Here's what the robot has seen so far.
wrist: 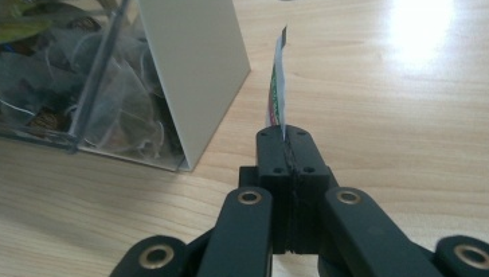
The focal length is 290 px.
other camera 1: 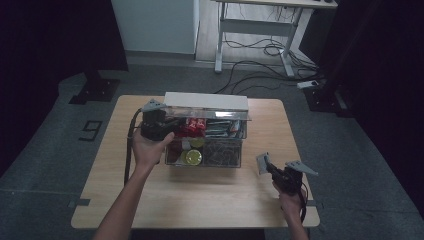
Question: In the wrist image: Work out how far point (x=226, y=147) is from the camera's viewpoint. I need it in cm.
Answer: about 22.4 cm

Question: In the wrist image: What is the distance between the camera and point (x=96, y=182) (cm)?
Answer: about 23.5 cm

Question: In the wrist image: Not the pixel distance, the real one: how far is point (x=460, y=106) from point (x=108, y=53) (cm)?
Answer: about 22.4 cm

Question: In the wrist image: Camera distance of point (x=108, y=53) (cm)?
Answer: about 15.1 cm

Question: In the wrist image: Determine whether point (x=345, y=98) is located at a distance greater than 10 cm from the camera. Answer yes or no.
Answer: yes

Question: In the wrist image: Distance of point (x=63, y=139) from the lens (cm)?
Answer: about 14.7 cm

